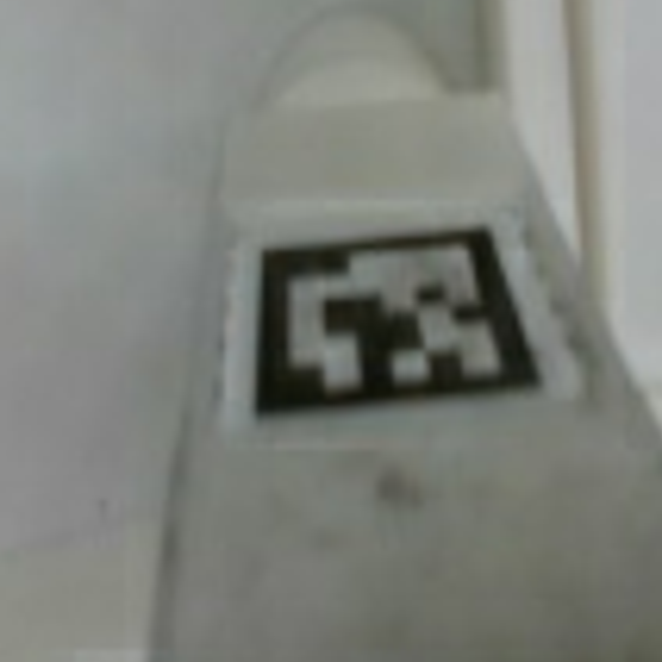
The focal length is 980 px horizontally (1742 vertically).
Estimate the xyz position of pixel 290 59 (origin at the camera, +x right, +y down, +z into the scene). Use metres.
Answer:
(-0.006, -0.021, 0.135)

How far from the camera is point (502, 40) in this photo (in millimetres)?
112

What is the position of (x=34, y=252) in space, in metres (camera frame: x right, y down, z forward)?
(-0.042, -0.006, 0.141)

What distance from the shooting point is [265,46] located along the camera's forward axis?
136mm

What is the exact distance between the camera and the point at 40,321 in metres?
0.142

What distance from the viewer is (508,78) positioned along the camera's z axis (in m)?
0.111

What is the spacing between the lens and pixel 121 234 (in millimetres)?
141

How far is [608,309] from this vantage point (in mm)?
115

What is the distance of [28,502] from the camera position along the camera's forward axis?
0.481 ft

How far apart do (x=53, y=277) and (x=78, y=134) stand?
12 millimetres

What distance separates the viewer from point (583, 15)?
10.9 centimetres

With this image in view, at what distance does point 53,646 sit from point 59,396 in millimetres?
22

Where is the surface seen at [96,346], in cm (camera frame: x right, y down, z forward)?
(-3.4, 0.1, 14.3)

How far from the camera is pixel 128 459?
146 millimetres
